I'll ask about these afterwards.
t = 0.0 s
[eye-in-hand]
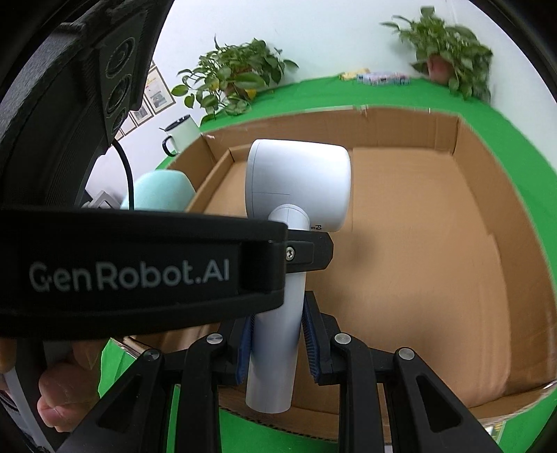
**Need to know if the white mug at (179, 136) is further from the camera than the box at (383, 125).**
yes

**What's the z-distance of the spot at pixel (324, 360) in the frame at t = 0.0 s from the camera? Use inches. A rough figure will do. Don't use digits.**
three inches

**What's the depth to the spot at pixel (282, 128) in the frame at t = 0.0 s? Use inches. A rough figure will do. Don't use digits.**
twelve inches

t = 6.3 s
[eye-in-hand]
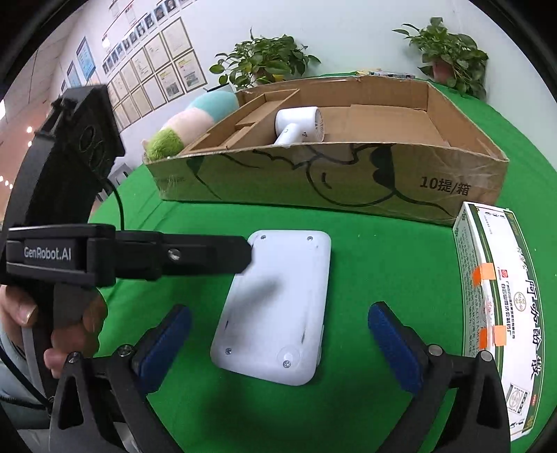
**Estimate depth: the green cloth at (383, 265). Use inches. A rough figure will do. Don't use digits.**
six inches

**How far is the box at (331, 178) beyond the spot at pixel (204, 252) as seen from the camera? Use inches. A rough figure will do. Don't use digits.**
three inches

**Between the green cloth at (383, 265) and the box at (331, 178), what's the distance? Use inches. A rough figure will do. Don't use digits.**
three inches

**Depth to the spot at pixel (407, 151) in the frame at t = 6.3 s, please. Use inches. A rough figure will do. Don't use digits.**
five inches

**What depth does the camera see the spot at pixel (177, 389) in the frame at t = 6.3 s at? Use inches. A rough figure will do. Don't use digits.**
five inches

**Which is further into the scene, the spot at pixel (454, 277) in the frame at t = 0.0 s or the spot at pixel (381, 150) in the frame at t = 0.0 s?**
the spot at pixel (381, 150) in the frame at t = 0.0 s

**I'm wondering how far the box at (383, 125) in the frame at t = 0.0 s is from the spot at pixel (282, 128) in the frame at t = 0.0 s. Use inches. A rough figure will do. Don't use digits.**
six inches

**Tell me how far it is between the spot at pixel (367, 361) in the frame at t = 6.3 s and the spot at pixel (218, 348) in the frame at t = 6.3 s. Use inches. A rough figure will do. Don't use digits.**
four inches

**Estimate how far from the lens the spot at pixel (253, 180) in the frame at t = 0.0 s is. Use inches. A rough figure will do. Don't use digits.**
four inches

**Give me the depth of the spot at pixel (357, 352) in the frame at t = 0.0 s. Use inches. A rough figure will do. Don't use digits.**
three inches

